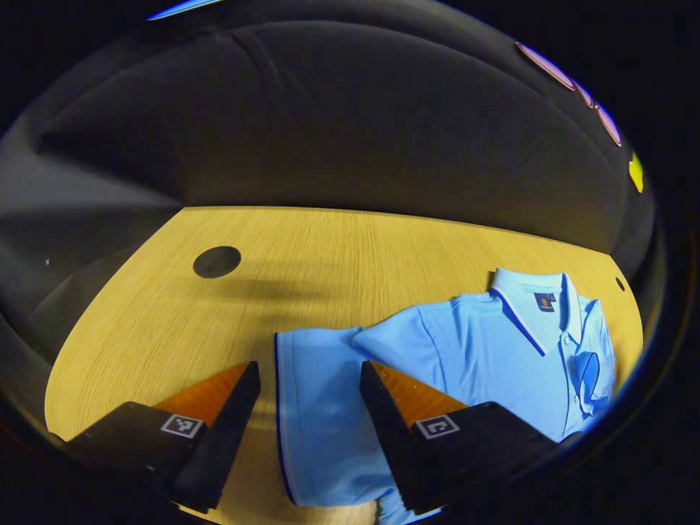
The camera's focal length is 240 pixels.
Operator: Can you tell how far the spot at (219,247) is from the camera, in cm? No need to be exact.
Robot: approx. 21 centimetres
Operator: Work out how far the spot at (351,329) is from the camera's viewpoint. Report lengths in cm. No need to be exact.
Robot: approx. 16 centimetres
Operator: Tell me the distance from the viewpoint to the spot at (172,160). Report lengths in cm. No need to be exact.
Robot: approx. 20 centimetres
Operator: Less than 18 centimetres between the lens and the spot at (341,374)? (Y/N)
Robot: Y
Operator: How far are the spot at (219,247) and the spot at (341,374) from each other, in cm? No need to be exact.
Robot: approx. 18 centimetres
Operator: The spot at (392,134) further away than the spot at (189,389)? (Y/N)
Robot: Y
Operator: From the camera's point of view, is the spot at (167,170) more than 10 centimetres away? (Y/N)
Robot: Y
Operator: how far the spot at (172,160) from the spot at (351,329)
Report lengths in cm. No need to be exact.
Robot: approx. 29 centimetres
